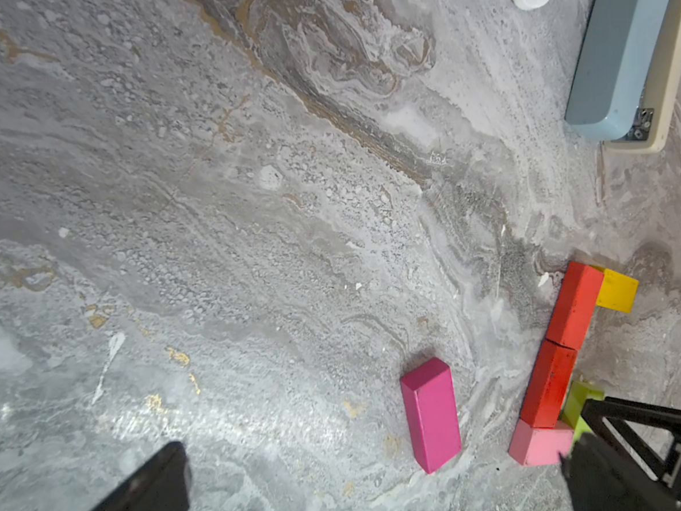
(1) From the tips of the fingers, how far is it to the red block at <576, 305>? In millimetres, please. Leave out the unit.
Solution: 238
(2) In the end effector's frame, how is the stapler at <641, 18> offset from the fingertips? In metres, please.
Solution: right by 0.160 / up by 0.091 / forward by 0.206
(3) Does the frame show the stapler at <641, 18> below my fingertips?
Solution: Nope.
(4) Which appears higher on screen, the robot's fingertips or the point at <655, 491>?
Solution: The robot's fingertips.
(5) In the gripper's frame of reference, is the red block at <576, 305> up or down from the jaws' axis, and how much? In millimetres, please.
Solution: down by 85
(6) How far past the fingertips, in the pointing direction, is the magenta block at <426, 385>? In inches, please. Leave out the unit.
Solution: 3.9
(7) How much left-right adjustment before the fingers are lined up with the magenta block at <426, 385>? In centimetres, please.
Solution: right by 2.6
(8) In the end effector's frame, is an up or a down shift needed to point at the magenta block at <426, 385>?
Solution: down
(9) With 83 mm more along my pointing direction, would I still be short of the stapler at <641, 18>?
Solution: Yep.
